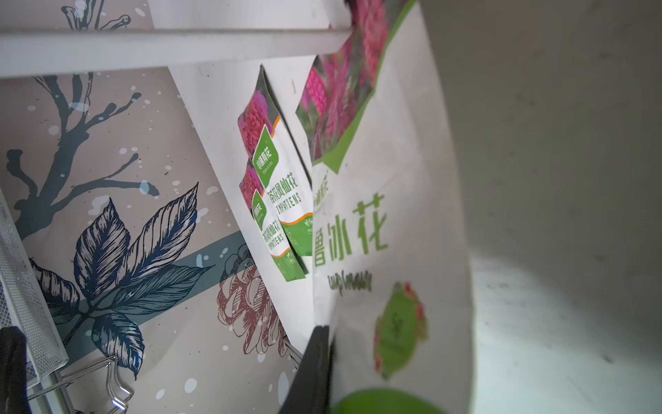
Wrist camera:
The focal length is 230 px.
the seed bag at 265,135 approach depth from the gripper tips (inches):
5.6
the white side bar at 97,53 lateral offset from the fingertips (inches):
left: 2.3
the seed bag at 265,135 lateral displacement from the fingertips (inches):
left: 2.3
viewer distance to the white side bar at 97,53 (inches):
2.2
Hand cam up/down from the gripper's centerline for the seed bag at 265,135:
up
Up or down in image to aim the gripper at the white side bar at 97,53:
up
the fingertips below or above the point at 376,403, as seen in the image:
above
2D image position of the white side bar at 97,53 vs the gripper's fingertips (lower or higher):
higher
